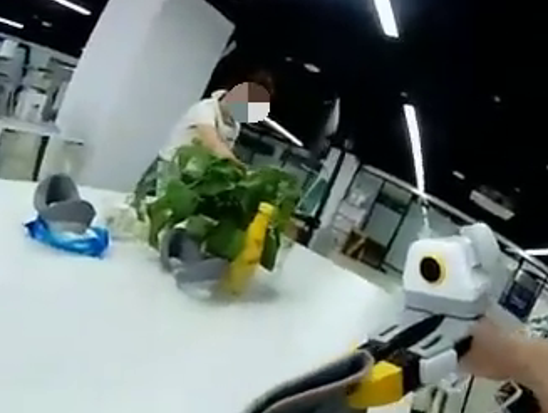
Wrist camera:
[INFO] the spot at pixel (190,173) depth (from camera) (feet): 3
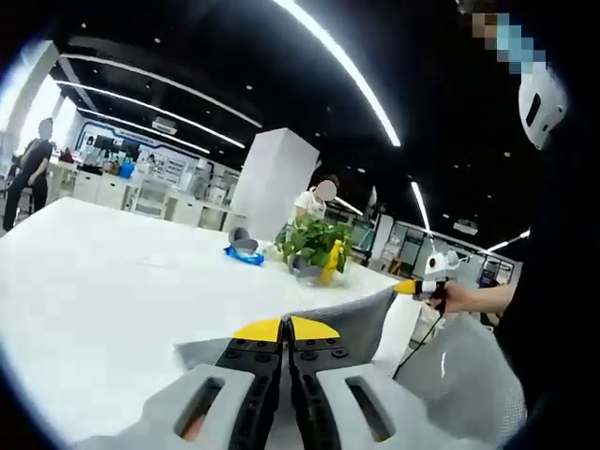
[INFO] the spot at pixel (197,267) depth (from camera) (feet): 2
